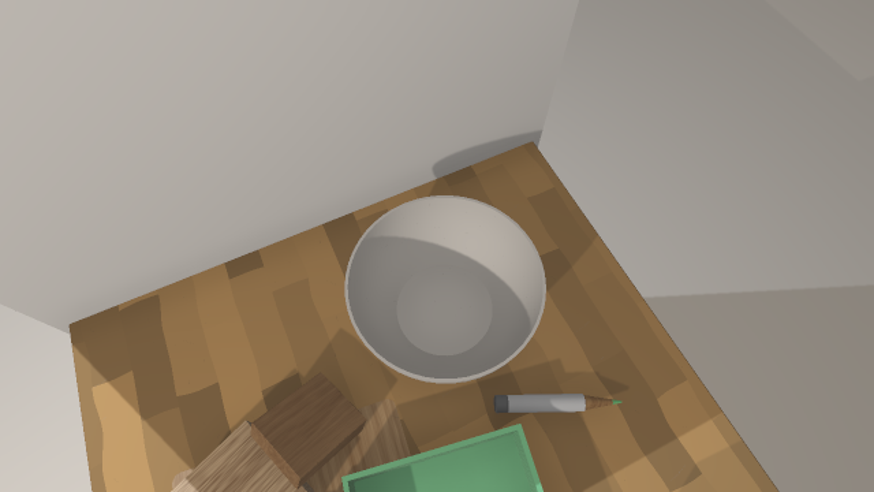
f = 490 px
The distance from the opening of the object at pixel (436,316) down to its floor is 73 mm.
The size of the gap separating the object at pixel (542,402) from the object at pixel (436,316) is 33 mm.
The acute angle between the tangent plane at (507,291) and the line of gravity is 37°.
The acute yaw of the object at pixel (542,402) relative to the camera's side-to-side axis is 1°.
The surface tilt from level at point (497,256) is 58°.
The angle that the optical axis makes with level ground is 63°.
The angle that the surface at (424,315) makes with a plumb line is 90°.
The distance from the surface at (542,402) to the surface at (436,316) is 130 mm.
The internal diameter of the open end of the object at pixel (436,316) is 172 mm.
